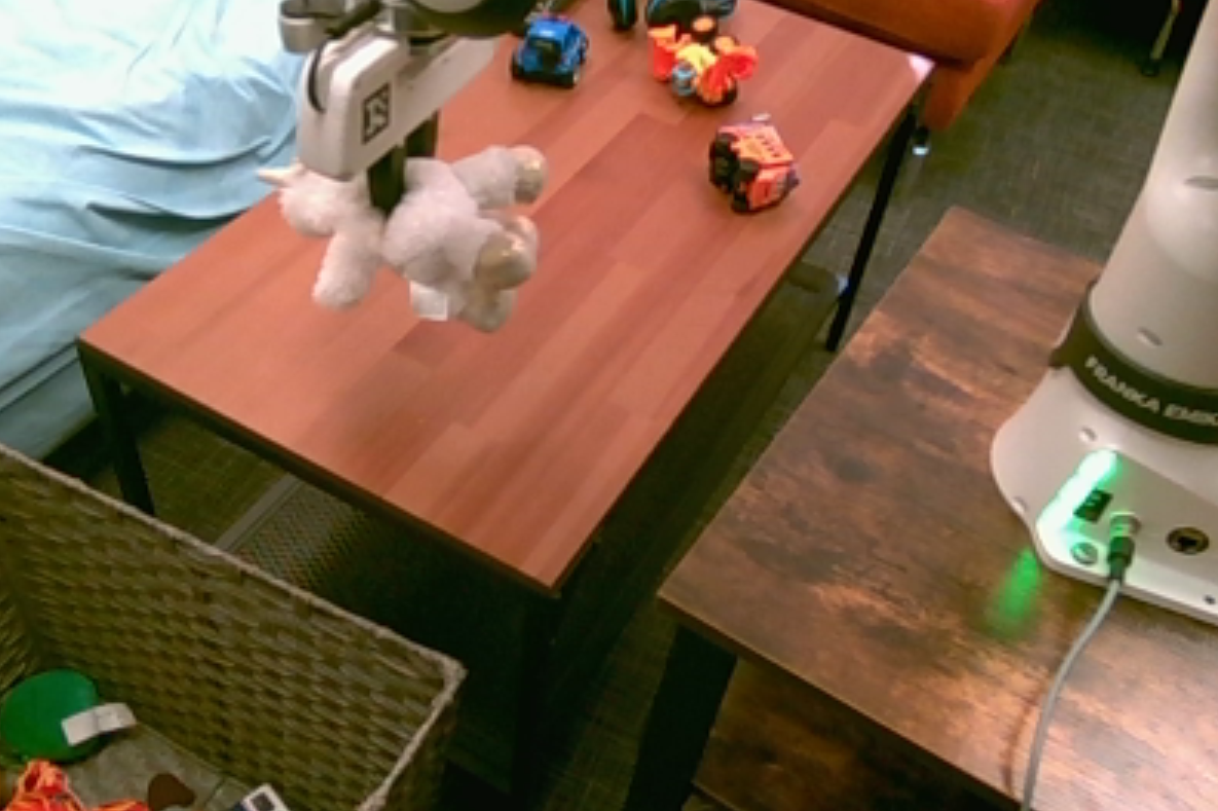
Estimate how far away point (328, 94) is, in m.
0.709
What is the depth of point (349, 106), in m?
0.711
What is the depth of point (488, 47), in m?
0.848
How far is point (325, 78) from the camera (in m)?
0.701
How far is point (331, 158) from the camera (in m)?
0.732
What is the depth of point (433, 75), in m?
0.789
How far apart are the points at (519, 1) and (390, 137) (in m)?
0.192
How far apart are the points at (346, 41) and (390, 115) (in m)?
0.060
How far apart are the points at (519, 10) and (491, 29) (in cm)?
2.0
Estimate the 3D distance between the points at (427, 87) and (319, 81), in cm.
10.6
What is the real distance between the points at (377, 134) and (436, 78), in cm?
7.1
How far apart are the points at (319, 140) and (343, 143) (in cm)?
1.7
